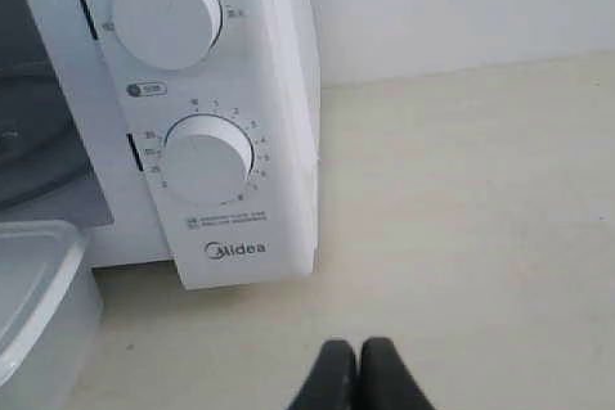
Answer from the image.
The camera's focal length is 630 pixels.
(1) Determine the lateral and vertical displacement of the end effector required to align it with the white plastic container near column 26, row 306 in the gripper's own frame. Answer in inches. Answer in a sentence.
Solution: The alignment correction needed for the white plastic container near column 26, row 306 in the gripper frame is 6.8 inches to the left and 3.6 inches down.
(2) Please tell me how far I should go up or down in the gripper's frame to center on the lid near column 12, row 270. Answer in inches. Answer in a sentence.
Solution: The up/down move of the end effector in its own frame that lines it up with the lid near column 12, row 270 is 3.3 inches down.
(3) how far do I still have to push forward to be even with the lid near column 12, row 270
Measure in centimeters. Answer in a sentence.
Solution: The forward distance from the fingertips along the gripper's axis to the lid near column 12, row 270 is 22.9 centimeters.
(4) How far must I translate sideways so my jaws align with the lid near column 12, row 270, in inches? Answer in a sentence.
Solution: The off-center distance of the lid near column 12, row 270 from the gripper centerline is 7.6 inches to the left.
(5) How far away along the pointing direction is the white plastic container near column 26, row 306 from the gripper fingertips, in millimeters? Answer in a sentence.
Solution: To be level with the white plastic container near column 26, row 306, the gripper must still advance 199 millimeters.
